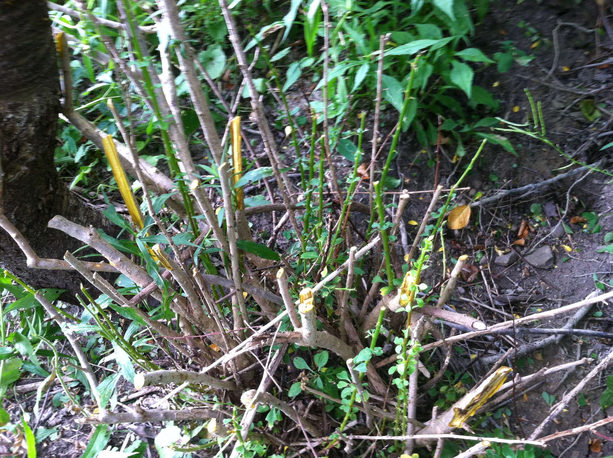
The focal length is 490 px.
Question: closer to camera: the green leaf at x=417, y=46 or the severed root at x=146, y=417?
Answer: The severed root.

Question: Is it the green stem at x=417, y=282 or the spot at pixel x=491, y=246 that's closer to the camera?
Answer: The green stem at x=417, y=282.

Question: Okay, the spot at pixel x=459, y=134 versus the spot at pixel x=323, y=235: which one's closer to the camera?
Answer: The spot at pixel x=323, y=235.

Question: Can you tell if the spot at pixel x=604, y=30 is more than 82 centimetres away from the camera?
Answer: Yep.

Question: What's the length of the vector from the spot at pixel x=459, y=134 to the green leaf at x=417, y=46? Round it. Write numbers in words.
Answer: Forty centimetres.

